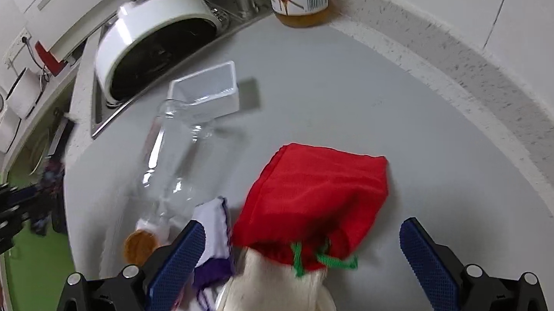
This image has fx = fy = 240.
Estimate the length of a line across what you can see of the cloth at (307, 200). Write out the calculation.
Actual span ≈ 8.2 cm
Endpoints: (256, 181), (372, 225)
Span in pixels = √((372 − 256)² + (225 − 181)²) = 124 px
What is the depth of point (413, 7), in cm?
22.5
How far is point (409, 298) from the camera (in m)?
0.148
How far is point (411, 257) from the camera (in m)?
0.095
